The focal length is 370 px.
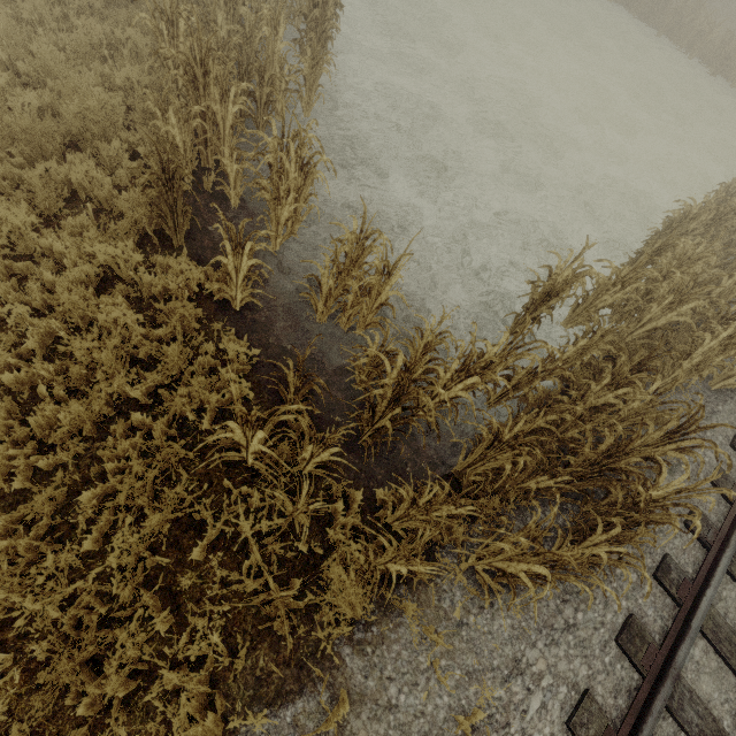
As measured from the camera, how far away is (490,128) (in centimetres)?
1083

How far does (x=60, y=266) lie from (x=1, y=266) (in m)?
0.57

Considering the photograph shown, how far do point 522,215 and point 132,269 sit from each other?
27.8 ft

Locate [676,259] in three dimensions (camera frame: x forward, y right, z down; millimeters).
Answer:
(7758, 6509, -2291)

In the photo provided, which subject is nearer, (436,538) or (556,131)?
(436,538)

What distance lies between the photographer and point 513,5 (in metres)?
18.0

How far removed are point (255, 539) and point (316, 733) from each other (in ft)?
5.74

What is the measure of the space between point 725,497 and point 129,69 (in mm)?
11748

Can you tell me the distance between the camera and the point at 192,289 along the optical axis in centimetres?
509

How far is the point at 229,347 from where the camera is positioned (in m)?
4.79

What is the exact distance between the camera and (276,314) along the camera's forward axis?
5.60 meters

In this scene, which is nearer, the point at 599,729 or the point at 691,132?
the point at 599,729

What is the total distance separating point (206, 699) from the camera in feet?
11.0

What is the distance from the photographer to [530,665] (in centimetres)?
379

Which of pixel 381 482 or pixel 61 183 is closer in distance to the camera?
pixel 381 482

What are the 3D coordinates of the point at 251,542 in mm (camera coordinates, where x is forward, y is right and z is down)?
(3592, -1139, 1700)

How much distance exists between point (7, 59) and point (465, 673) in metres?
11.0

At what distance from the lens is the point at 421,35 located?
12500 millimetres

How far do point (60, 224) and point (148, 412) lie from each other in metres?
3.21

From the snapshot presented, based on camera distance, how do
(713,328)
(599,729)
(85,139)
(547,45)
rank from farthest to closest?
(547,45), (713,328), (85,139), (599,729)

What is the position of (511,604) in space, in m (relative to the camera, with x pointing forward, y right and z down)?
(3.41, 1.33, 2.19)

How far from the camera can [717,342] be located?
18.6ft

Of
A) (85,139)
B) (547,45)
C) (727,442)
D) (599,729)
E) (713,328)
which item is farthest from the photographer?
(547,45)
